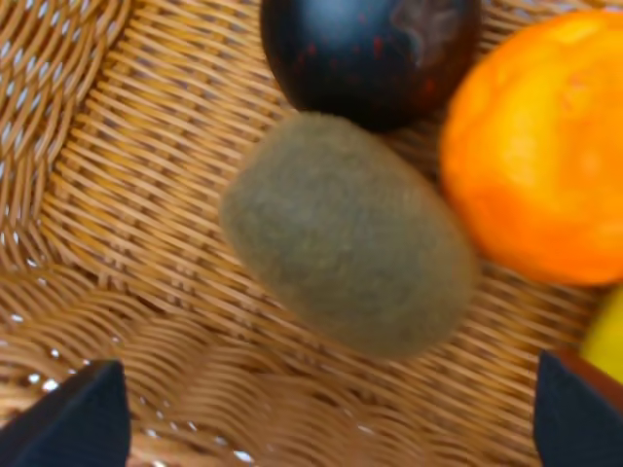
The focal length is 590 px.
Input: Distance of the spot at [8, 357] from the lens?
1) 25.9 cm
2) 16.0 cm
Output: 2)
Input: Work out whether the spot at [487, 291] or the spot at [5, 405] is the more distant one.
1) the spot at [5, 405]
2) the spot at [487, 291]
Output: 2)
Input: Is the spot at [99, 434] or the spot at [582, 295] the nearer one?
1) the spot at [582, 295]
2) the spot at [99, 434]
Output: 2)
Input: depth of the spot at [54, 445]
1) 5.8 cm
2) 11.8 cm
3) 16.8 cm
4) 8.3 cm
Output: 4)
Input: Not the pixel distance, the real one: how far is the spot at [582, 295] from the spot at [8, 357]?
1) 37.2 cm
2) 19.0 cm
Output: 2)
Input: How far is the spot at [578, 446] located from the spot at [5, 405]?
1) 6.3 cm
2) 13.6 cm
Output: 2)
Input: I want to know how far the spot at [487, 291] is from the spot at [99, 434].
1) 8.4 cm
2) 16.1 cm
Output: 2)
